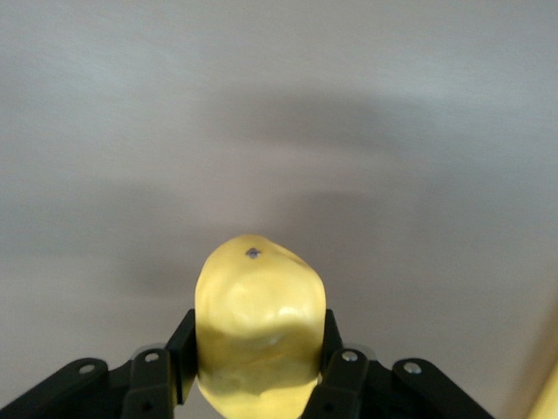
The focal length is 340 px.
Depth reading at the potato near <256, 327>?
About 11.8 cm.
How much is the distance from pixel <268, 312> to the potato near <256, 327>?
About 0.7 cm.
Please compute the straight-line distance between pixel <66, 139> and pixel <18, 312>.
About 13.6 cm.
Estimate how far pixel <459, 153> lies from pixel <189, 107> in the physical scene.
About 19.0 cm.
please estimate depth for pixel <76, 345>
About 25.8 cm.
So which is further, pixel <348, 34> or pixel <459, 153>?
Pixel <459, 153>.
Tell me the distance between pixel <76, 345> and pixel <348, 34>.
About 29.5 cm.
